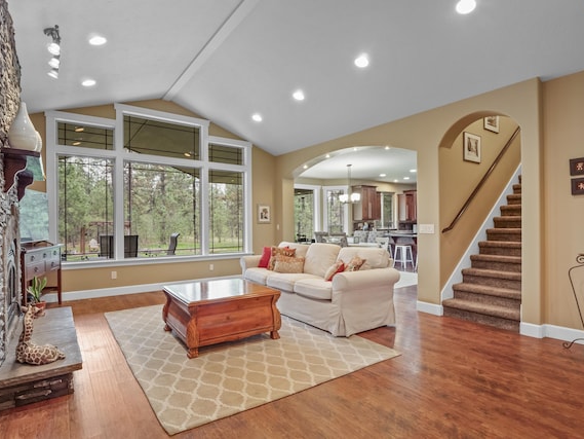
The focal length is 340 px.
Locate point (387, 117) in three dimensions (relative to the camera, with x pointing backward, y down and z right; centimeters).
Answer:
(-510, -150, 140)

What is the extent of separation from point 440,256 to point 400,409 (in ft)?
9.01

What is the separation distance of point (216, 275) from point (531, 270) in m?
5.13

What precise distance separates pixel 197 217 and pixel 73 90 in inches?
116

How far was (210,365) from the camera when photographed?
292 centimetres

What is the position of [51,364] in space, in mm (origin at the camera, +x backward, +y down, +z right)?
(-2374, 1026, -1706)

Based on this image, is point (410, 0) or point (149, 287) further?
point (149, 287)

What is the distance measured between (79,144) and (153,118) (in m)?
1.35

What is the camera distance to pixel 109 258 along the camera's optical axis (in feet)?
18.8

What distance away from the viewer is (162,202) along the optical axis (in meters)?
6.35

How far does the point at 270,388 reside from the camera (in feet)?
8.27

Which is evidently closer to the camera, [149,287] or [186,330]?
[186,330]

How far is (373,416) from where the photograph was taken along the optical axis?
85.3 inches

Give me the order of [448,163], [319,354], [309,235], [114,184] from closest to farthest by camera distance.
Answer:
[319,354]
[448,163]
[114,184]
[309,235]

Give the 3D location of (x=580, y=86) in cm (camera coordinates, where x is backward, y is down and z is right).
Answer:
(-357, -134, 291)

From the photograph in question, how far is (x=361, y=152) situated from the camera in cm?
773

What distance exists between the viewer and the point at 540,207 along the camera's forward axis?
373 cm

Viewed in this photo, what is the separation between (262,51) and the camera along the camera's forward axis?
14.6ft

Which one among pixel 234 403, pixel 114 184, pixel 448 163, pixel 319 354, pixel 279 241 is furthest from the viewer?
pixel 279 241

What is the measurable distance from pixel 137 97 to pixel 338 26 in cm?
375

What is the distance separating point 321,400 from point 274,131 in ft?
16.8

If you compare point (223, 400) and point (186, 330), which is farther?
point (186, 330)

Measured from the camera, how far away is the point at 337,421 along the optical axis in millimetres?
2121
